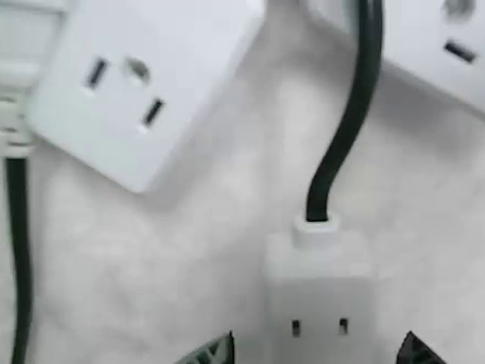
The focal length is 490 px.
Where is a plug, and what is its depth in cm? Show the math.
Location: (320, 270)
Endpoints: (268, 307), (375, 305)
Apparent span = sqrt((375 - 268)**2 + (307 - 305)**2) = 107 px
Real span ~ 2.3 cm
Distance = focal length * real span / apparent span = 490 * 2.3 / 107 = 10.5 cm
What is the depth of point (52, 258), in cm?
13.0
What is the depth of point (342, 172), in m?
0.119
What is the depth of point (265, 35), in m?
0.101
